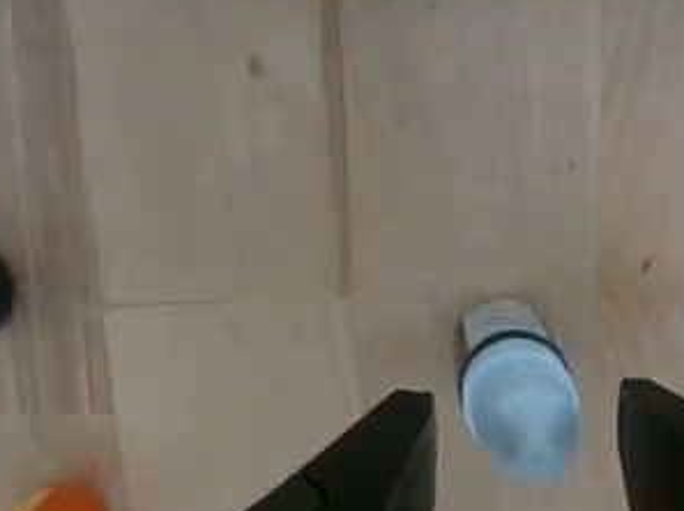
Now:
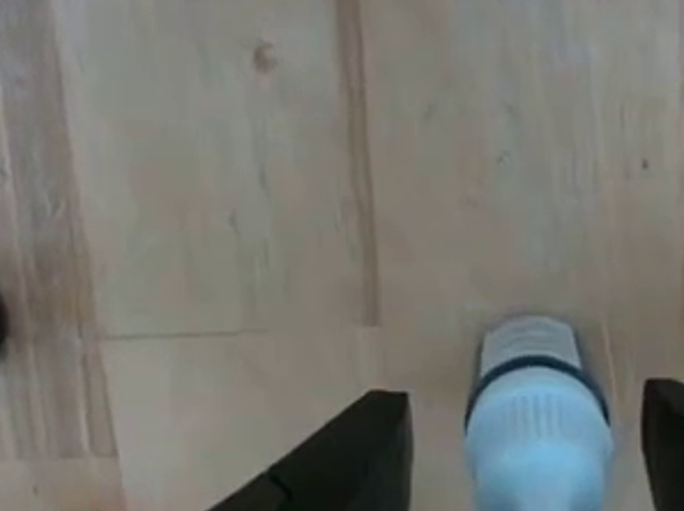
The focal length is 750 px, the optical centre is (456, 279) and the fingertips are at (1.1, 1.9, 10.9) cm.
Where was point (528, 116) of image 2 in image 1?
[480, 125]
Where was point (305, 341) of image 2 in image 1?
[287, 310]
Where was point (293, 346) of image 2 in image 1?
[276, 314]
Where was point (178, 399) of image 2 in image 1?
[172, 360]
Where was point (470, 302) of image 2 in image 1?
[430, 278]
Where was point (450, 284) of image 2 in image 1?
[413, 263]
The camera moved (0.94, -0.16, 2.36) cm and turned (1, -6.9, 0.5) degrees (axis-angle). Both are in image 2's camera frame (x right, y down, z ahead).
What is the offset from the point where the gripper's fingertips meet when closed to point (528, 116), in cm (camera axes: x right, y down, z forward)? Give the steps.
Match in image 1: (480, 125)
Lens distortion: small
With the camera's turn undone = (480, 125) rotated by (-1, 6.9, -0.5) degrees = (570, 136)
Shift in x = 570 - 528 = 42 px
Pixels from centre = 570 - 456 = 114 px
Depth = (focal length * move right - pixels from centre * move ahead) / shift = (750 * 0.94 - 114 * 2.36) / 42 = (705 - 269.04) / 42 = 435.96 / 42 = 10.4 cm
Right of the camera = (x - centre x) * depth / focal length = (528 - 456) * 10.4 / 750 = 1.0 cm
Down from the camera = (y - centre y) * depth / focal length = (116 - 279) * 10.4 / 750 = -2.3 cm
From the fingertips = (right, down, depth) - fingertips = (1.0, -2.3, 10.4) - (1.1, 1.9, 10.9) = (-0.1, -4.2, -0.5) cm
Would the fingertips close on that exact spot? no
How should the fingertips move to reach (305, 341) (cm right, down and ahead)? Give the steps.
Match in image 1: (287, 310)
Lens distortion: small
With the camera's turn undone = (287, 310) rotated by (-1, 6.9, -0.5) degrees = (380, 323)
Shift in x = 380 - 305 = 75 px
Pixels from centre = 380 - 456 = -76 px
Depth = (focal length * move right - pixels from centre * move ahead) / shift = (750 * 0.94 - (-76) * 2.36) / 75 = (705 - (-179.36)) / 75 = 884.36 / 75 = 11.8 cm
Right of the camera = (x - centre x) * depth / focal length = (305 - 456) * 11.8 / 750 = -2.4 cm
Down from the camera = (y - centre y) * depth / focal length = (341 - 279) * 11.8 / 750 = 1.0 cm
From the fingertips = (right, down, depth) - fingertips = (-2.4, 1.0, 11.8) - (1.1, 1.9, 10.9) = (-3.5, -0.9, 0.9) cm
Would the fingertips close on that exact spot? maybe
